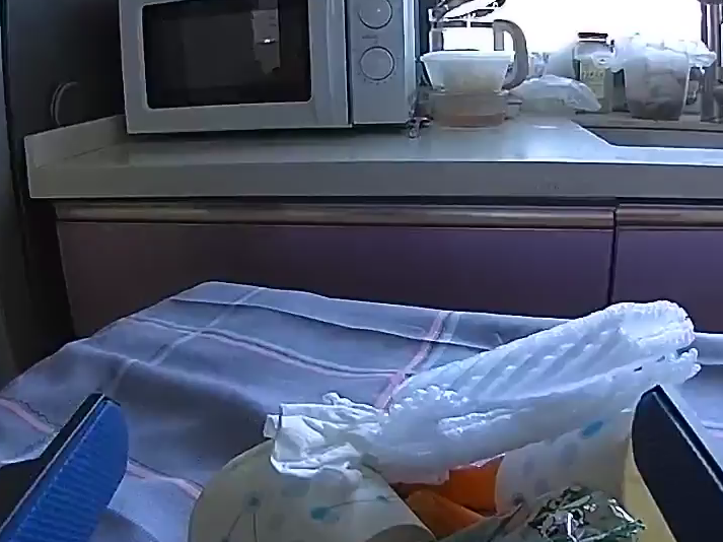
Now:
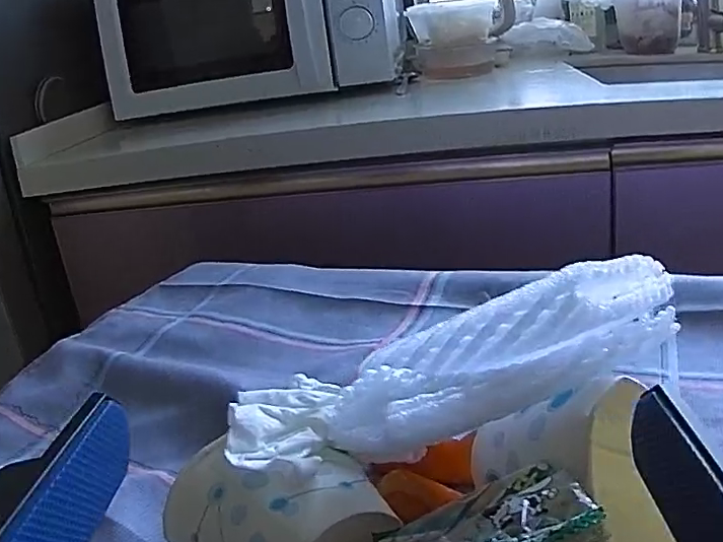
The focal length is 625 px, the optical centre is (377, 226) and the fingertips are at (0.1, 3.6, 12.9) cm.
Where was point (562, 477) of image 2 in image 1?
[599, 495]
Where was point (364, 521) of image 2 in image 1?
[401, 533]
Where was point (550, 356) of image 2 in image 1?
[588, 387]
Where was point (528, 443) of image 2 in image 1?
[560, 468]
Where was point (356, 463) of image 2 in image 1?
[385, 481]
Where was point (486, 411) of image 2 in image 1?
[526, 435]
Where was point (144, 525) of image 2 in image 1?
[165, 530]
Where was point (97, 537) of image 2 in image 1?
[107, 540]
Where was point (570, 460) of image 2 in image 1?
[603, 482]
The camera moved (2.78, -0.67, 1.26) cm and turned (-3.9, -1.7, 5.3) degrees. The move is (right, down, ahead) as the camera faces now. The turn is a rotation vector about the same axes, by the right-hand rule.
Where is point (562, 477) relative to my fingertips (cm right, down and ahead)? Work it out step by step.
In image 1: (599, 495)
Lens distortion: too large to triangulate
Depth by eye: about 16.0 cm
Right of the camera: about 5.2 cm
Down from the camera: about 7.0 cm
From the fingertips = (right, down, depth) - fingertips = (5.2, 7.0, 16.0) - (0.1, 3.6, 12.9) = (5.1, 3.4, 3.1) cm
If I closed now, would that point be between the fingertips? no
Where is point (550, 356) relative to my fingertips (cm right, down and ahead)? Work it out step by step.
In image 1: (588, 387)
Lens distortion: too large to triangulate
Depth by eye: about 18.2 cm
Right of the camera: about 5.3 cm
Down from the camera: about 4.0 cm
From the fingertips = (right, down, depth) - fingertips = (5.3, 4.0, 18.2) - (0.1, 3.6, 12.9) = (5.2, 0.4, 5.3) cm
If I closed now, would that point be between the fingertips? no
